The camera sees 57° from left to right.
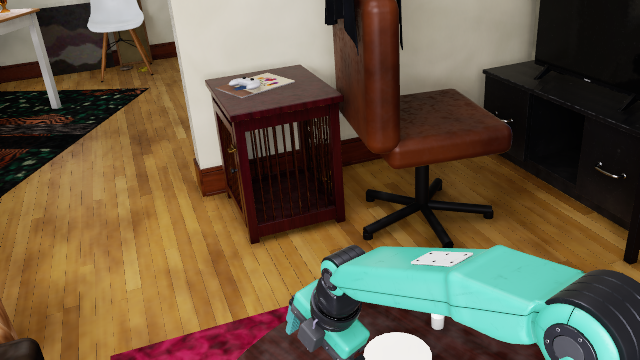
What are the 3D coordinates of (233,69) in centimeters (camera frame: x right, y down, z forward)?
(-41.0, -52.4, 277.5)

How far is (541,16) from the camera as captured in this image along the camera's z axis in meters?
2.809

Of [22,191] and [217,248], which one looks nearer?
[217,248]

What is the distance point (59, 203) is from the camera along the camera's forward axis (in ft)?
9.890

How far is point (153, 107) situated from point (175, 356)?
2771mm

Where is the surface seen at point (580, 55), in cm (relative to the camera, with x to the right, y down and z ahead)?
(116.8, -55.8, 262.5)

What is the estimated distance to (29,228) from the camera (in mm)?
2796

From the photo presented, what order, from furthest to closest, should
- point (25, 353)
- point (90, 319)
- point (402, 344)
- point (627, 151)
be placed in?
point (627, 151) → point (90, 319) → point (402, 344) → point (25, 353)

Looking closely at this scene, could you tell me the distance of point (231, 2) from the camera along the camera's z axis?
104.35 inches

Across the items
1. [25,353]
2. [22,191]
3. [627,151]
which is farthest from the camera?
[22,191]

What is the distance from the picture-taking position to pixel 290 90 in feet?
8.092

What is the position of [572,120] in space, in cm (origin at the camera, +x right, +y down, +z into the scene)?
(125.6, -29.6, 291.2)

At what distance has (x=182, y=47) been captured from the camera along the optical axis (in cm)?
265.5

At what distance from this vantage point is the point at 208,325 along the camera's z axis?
2.061m

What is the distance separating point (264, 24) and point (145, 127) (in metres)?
1.574

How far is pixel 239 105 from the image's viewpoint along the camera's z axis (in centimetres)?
233.5

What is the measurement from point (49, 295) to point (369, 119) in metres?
1.419

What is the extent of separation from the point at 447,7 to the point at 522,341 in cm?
280.0

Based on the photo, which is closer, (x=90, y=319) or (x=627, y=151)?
(x=90, y=319)

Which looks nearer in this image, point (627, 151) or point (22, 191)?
point (627, 151)

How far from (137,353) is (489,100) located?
212.8 centimetres

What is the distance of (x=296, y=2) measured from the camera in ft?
9.029

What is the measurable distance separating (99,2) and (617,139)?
4.503 meters
